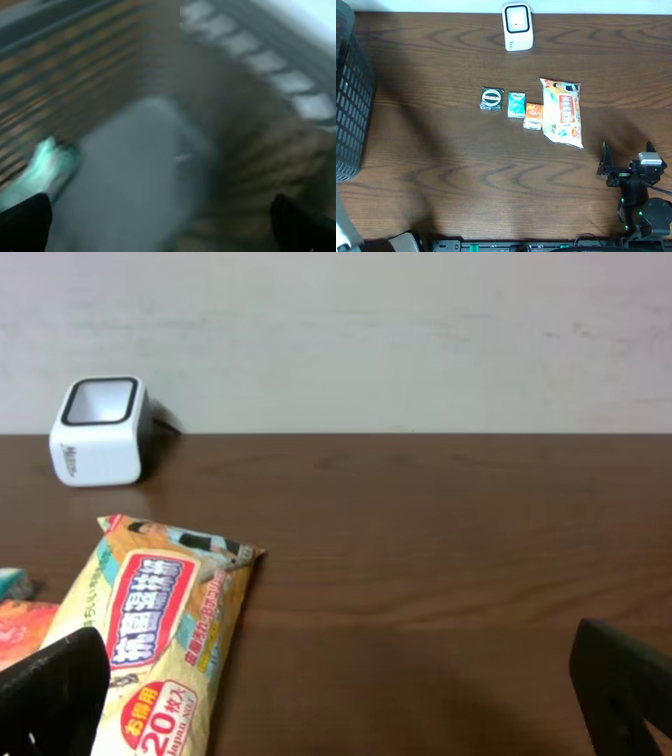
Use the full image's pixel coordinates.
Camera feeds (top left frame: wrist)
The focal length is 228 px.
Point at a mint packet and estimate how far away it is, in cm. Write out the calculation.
Pixel: (39, 171)
Edges: (24, 170), (56, 195)
Apparent size = sqrt((56 - 24)^2 + (195 - 170)^2) = 41 px
Real size: about 6.4 cm
Depth = focal length * real size / apparent size = 228 * 6.4 / 41 = 35.6 cm
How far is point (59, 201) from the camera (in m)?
0.375
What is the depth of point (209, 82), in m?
0.340
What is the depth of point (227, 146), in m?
0.396
